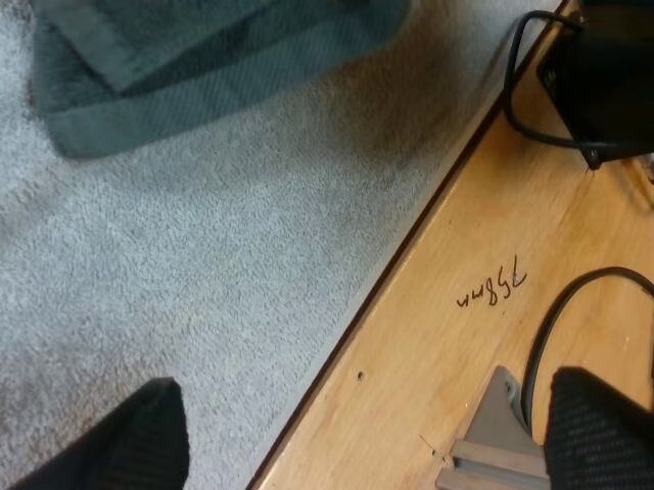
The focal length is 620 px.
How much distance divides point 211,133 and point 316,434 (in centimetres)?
14.5

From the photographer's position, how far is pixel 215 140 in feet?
0.875

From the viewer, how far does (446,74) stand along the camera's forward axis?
1.207 ft

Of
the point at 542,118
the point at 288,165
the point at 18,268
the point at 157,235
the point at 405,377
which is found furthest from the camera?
the point at 542,118

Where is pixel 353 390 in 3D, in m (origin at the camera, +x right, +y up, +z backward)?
(0.006, -0.066, -0.308)

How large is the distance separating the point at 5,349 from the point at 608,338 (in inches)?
15.98

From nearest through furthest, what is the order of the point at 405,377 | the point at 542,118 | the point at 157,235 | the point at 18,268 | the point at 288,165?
the point at 18,268
the point at 157,235
the point at 288,165
the point at 405,377
the point at 542,118

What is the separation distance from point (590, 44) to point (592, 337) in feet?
0.666

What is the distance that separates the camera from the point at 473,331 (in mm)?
370

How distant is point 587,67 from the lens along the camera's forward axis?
1.331 ft

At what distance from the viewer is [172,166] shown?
253 mm

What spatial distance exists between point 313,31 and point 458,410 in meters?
0.219

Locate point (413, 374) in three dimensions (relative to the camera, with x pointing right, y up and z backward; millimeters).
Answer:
(39, -63, -336)

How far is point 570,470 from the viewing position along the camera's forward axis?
9.3 cm

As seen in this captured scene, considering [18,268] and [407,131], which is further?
[407,131]

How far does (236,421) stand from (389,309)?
0.103m

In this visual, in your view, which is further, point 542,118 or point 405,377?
point 542,118

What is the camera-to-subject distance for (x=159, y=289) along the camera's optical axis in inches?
9.71

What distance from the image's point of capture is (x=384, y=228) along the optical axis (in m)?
0.329

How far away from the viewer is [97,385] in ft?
0.752

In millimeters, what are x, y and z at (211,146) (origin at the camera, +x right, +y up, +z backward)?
(-55, 47, -265)

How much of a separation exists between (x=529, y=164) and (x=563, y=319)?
10.8 centimetres

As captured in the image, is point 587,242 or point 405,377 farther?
point 587,242
